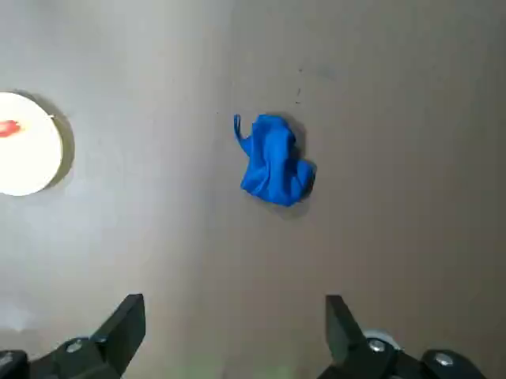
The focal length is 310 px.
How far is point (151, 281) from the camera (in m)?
0.60
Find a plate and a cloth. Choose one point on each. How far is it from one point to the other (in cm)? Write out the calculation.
Plate: at (28, 158), depth ≈ 55.2 cm
Cloth: at (273, 162), depth ≈ 52.0 cm
Offset across the image ≈ 44.3 cm
Depth offset = 55.2 - 52.0 = 3.2 cm
Distance = √(offset across the image² + depth offset²) = √(44.3² + 3.2²) = 44.4 cm
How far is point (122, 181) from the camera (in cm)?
57.0
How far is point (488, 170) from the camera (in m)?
0.55
